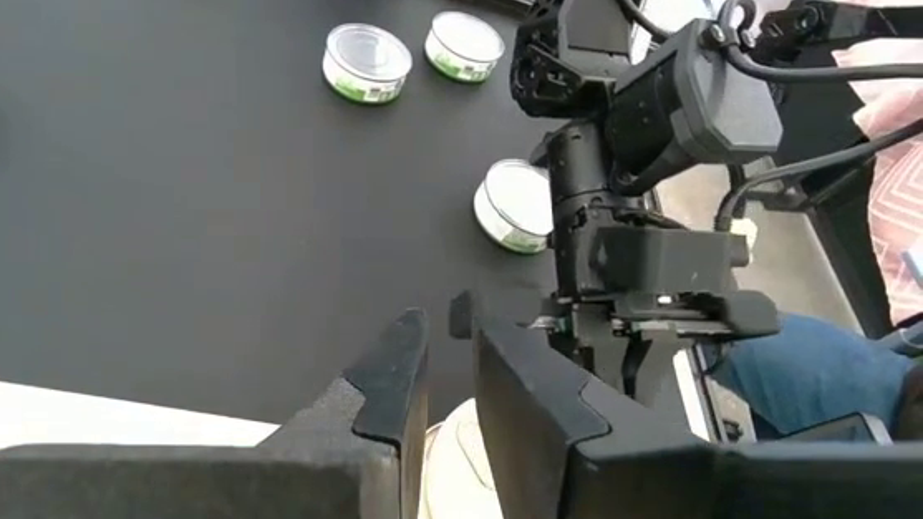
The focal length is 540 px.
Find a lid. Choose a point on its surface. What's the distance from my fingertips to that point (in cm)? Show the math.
Where the fingertips would meet: at (446, 341), depth ~ 11.0 cm
Lid: at (365, 48), depth ~ 52.8 cm
Ahead = object depth - fingertip depth = 52.8 - 11.0 = 41.8 cm
Right of the fingertips ~ -4.1 cm
Down from the fingertips ~ -21.4 cm
Distance = sqrt(ahead**2 + right**2 + down**2) = sqrt(41.8**2 + (-4.1)**2 + (-21.4)**2) = 47.1 cm
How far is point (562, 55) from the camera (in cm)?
32.8
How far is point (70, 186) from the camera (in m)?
0.391
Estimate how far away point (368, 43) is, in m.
0.532
